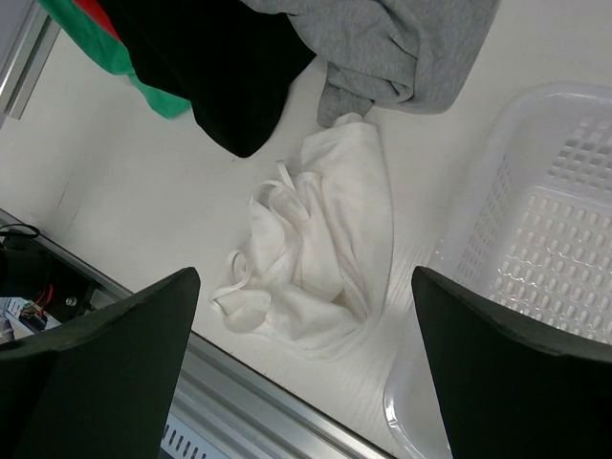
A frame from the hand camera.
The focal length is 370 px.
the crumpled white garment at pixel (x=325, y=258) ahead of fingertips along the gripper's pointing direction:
0.140 m
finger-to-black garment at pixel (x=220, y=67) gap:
0.315 m
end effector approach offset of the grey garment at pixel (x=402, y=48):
0.285 m
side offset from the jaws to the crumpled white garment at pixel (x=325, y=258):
right: 0.020 m
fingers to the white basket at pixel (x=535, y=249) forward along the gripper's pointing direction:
0.112 m
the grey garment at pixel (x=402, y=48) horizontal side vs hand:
right
